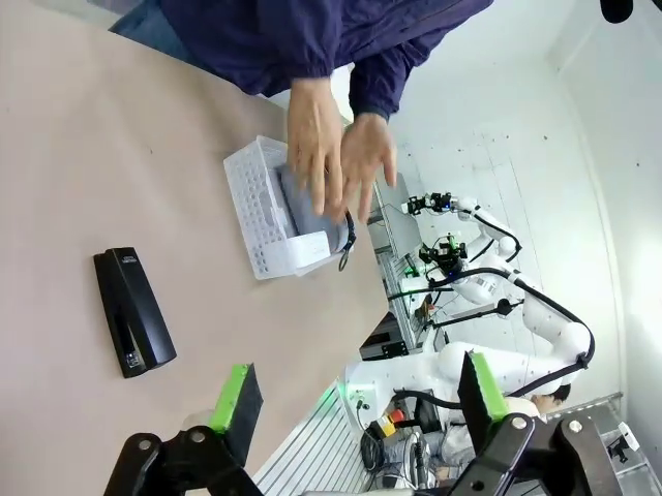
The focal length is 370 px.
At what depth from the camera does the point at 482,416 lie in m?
0.105

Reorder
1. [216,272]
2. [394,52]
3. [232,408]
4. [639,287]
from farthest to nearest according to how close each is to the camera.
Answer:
[639,287] > [394,52] > [216,272] > [232,408]

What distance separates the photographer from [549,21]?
95.98 inches

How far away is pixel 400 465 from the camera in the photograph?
3.617 ft

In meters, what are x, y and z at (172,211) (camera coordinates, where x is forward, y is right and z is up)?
(0.424, -0.203, 0.069)

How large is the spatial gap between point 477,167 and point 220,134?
331.6cm

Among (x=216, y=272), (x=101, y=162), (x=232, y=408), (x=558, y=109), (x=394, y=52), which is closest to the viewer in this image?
(x=232, y=408)

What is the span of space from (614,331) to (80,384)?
4.213 meters

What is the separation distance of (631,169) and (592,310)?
4.813ft

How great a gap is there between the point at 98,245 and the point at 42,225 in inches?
2.56

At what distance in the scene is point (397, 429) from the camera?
1205mm

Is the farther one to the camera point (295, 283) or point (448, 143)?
point (448, 143)

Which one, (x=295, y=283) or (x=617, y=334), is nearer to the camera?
(x=295, y=283)

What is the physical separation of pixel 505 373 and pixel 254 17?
3.225ft

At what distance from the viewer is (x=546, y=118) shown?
309.4 centimetres

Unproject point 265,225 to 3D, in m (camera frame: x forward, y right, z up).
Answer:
(0.534, -0.106, 0.060)

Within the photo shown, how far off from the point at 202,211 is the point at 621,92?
3.306m

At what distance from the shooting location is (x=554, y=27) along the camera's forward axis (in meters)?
2.507

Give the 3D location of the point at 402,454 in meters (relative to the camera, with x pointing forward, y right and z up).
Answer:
(1.144, 0.218, -0.632)

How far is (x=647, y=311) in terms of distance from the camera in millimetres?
2614

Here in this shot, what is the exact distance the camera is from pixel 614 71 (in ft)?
7.057

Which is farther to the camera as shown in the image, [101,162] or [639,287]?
[639,287]

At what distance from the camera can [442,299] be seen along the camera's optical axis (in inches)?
100.07
